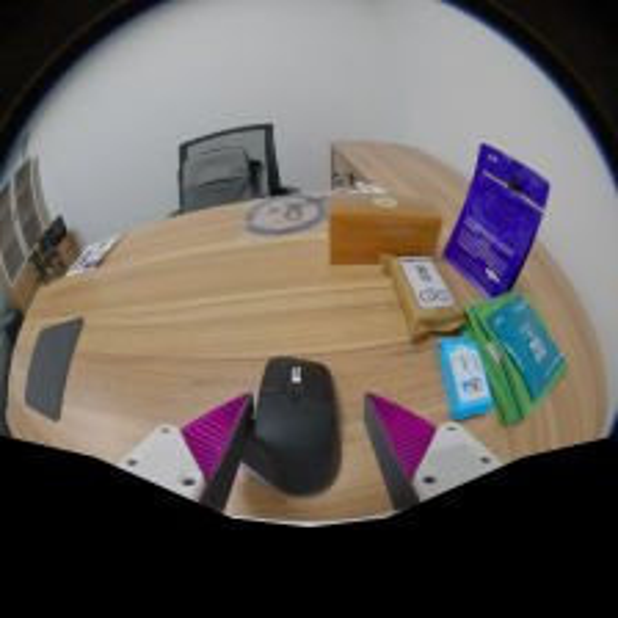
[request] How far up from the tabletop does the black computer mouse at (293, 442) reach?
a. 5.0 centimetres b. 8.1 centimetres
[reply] a.
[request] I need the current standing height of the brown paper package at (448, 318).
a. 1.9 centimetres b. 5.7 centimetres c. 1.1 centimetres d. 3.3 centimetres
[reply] d.
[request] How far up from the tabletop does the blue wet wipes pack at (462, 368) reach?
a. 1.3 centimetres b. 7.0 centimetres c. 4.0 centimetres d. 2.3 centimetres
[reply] d.
